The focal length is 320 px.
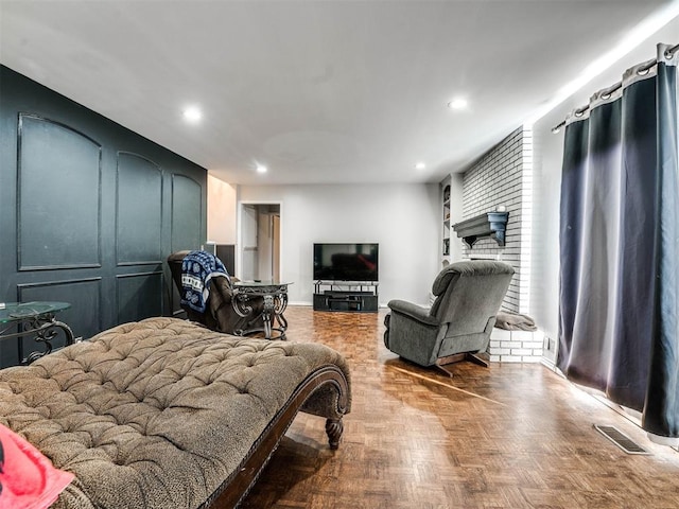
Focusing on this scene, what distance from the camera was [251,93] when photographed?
2.63 meters

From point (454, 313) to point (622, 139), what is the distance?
5.14 feet

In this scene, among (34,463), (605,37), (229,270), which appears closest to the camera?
(34,463)

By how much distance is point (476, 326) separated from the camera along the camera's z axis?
2.86 meters

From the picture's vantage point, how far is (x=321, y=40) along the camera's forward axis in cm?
194

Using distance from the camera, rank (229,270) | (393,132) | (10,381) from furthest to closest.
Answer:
(229,270) → (393,132) → (10,381)

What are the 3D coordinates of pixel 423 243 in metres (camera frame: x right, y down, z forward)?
(1.63, -0.21, 6.15)

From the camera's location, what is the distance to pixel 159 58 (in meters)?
2.14

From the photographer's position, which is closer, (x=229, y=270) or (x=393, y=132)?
(x=393, y=132)

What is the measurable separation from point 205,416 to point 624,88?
2735mm

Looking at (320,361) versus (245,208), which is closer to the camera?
(320,361)

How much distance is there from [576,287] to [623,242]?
0.57 meters

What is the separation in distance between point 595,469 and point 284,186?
586 cm

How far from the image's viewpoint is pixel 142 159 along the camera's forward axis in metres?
3.79

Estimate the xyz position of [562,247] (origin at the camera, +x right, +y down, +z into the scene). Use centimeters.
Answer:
(170, -5, 243)

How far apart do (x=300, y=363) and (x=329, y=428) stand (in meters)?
0.56

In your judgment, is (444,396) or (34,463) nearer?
(34,463)

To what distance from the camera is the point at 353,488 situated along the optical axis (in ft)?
4.65

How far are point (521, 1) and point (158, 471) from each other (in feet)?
8.03

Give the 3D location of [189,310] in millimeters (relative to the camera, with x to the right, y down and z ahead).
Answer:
(-1617, 600, 3436)

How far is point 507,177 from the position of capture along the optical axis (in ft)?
12.0

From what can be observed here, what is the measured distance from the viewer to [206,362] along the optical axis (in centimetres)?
136

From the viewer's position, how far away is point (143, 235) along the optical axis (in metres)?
3.81
